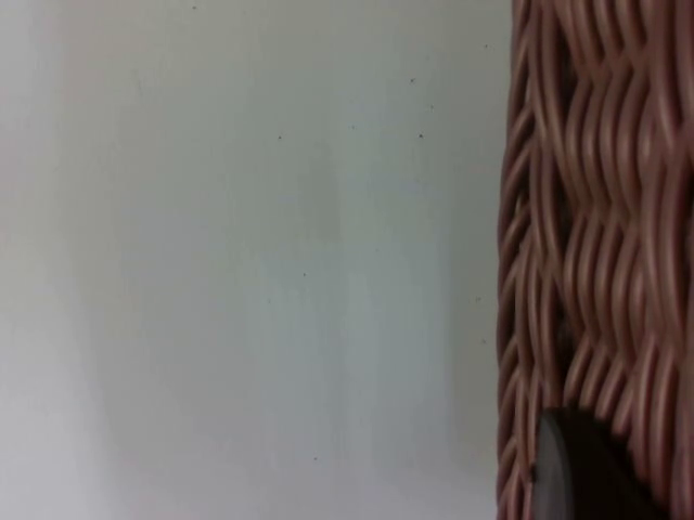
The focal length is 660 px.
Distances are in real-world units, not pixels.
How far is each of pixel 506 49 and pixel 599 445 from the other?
0.634 ft

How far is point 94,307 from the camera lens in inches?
8.59

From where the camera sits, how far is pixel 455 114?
0.266m

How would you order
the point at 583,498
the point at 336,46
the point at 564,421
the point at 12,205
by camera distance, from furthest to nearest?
1. the point at 336,46
2. the point at 12,205
3. the point at 564,421
4. the point at 583,498

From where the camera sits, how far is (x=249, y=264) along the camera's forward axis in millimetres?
238

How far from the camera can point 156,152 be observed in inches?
8.68

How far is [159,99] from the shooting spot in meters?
0.219

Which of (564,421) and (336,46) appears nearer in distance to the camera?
(564,421)

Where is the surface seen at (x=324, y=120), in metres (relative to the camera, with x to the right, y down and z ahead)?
(-0.010, -0.055, 0.244)

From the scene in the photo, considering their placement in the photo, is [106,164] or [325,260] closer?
[106,164]

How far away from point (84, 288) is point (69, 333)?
15 millimetres

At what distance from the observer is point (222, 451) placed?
0.242 m

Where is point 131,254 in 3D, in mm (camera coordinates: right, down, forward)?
(-73, -6, 221)

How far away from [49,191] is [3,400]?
6.7 centimetres

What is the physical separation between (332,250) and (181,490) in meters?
0.102

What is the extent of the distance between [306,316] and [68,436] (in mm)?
89

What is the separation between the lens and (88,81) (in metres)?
0.210

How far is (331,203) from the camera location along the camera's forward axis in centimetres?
24.8

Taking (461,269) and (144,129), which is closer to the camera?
(144,129)

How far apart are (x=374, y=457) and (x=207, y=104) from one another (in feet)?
0.492

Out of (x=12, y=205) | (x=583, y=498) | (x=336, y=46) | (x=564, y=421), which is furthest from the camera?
(x=336, y=46)

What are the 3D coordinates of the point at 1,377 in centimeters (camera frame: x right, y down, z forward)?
(-10.9, 3.3, 20.9)

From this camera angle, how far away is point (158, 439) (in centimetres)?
23.2
